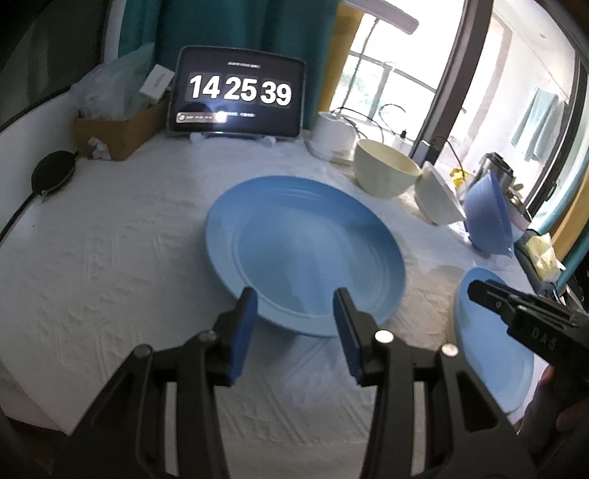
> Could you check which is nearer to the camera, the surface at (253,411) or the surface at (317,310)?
surface at (253,411)
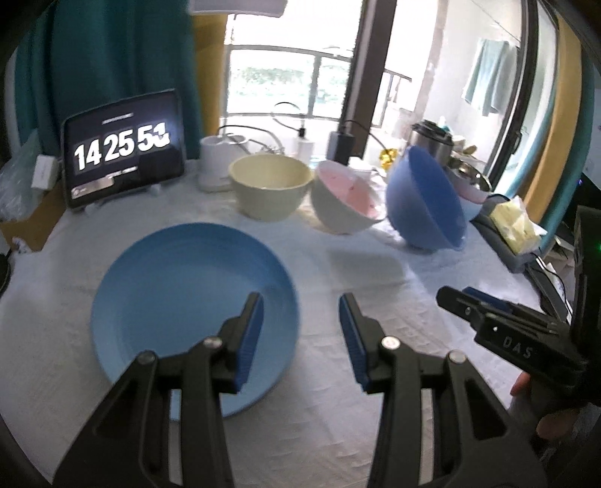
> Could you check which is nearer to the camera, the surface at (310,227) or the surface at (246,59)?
surface at (310,227)
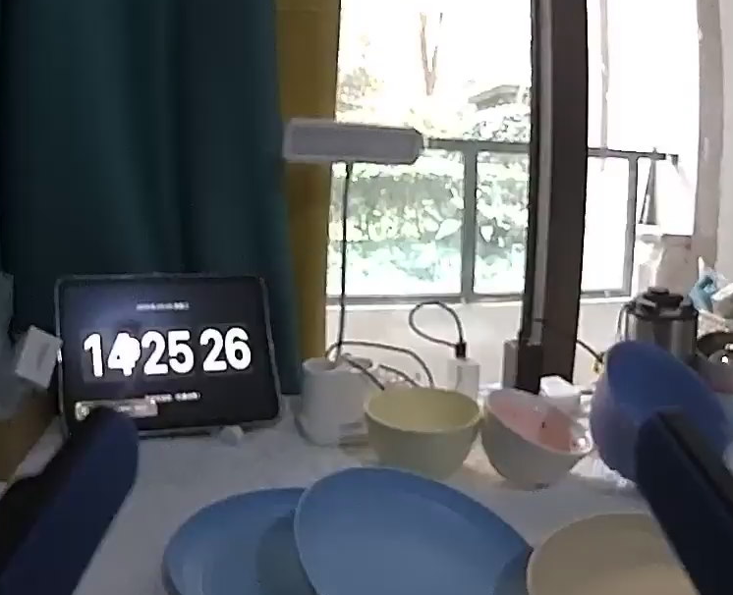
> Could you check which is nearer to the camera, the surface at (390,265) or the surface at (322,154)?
surface at (322,154)
